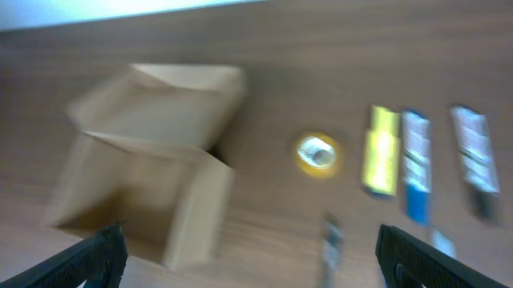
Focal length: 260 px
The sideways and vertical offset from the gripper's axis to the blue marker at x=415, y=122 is 8in right and 2in down.
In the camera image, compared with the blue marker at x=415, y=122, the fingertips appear lower.
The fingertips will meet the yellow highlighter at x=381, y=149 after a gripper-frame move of 6in right, 3in down and 9in forward.
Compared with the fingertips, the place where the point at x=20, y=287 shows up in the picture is lower.
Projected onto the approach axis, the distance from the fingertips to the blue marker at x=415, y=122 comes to 10in.
